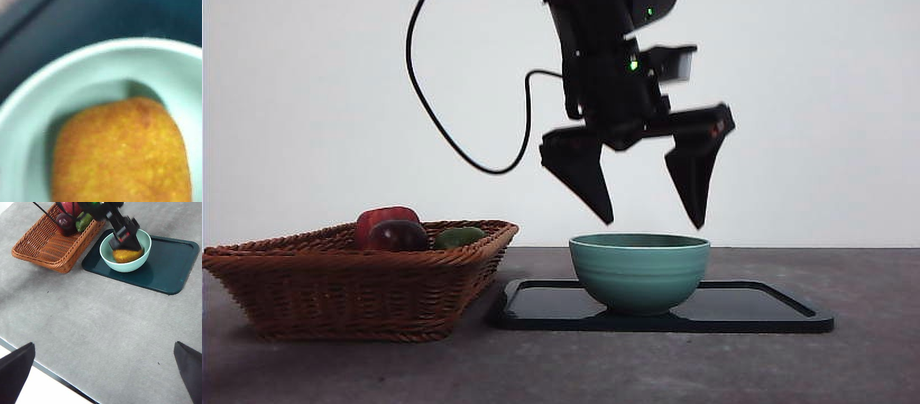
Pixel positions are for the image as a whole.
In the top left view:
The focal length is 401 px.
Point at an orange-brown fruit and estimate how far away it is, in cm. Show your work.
Pixel: (121, 187)
Edges: (51, 188), (190, 188)
Apparent size = 190 - 51 = 139 px
True size ≈ 5.4 cm
Distance = focal length · true size / apparent size = 401 · 5.4 / 139 = 15.6 cm
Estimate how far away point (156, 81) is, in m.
0.18
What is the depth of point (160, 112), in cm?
16.6
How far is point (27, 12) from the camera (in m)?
0.20
